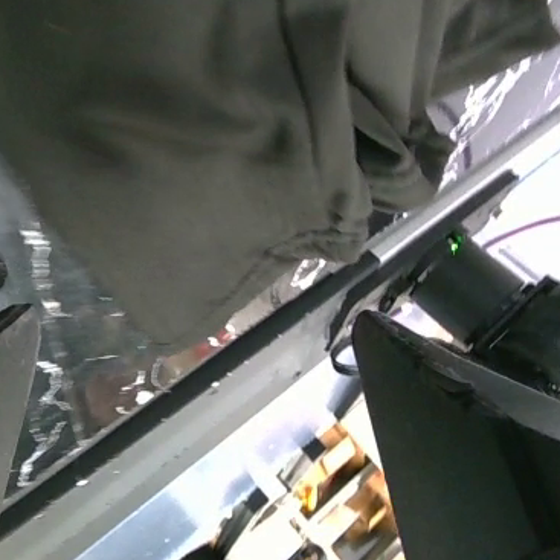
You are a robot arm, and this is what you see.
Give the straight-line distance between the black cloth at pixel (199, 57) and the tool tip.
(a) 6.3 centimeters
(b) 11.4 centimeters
(a)
